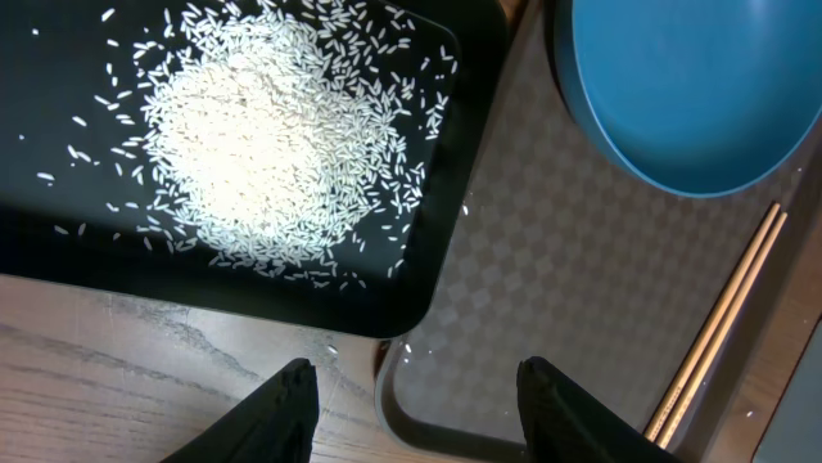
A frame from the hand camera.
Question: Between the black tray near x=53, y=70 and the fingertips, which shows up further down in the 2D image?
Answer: The fingertips.

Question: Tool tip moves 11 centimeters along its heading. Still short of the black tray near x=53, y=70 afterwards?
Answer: Yes.

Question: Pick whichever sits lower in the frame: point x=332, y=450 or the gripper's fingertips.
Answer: Point x=332, y=450.

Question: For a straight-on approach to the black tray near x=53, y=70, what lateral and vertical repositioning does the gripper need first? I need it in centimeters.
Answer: Left: 16.9 centimeters and up: 5.5 centimeters.

